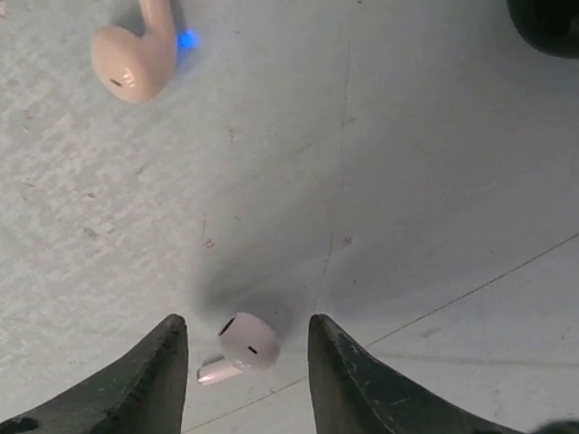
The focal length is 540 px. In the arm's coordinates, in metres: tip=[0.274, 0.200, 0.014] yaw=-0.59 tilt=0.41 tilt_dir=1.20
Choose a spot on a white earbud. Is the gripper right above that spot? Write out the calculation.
White earbud: at (248, 340)
Going straight down, the gripper lands at: (245, 321)
Gap right in the picture ≈ 0.001 m
Gap up in the picture ≈ -0.005 m
Picture right, in the arm's axes = (cos(yaw), sin(yaw)) = (cos(-0.59), sin(-0.59)) = (0.831, -0.556)
Picture up, in the arm's axes = (-sin(yaw), cos(yaw)) = (0.556, 0.831)
Move = gap right × picture right + gap up × picture up = 0.001 × (0.831, -0.556) + (-0.005) × (0.556, 0.831) = (-0.002, -0.005) m
Target = tip + move = (0.274, 0.200) + (-0.002, -0.005) = (0.272, 0.195) m
Distance to move = √((-0.002)² + (-0.005)²) = 0.005 m
Lined up (within 0.02 m)? 0.005 < 0.02, so yes
